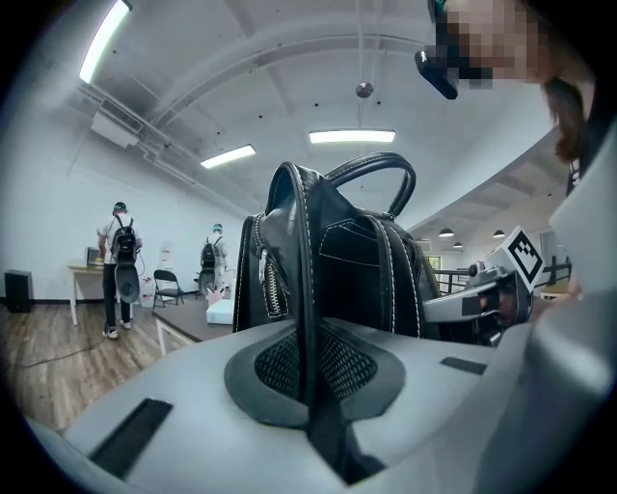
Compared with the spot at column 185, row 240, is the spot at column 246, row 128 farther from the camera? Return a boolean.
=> False
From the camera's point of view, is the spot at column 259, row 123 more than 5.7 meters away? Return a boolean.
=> False
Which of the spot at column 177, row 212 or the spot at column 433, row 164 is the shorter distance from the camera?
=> spot at column 433, row 164
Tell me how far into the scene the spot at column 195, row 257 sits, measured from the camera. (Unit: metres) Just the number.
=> 3.48
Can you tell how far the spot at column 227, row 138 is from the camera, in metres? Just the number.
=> 2.62
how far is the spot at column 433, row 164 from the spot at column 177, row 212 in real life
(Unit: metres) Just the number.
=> 6.33
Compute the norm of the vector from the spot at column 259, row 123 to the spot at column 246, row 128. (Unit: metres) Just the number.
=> 0.34
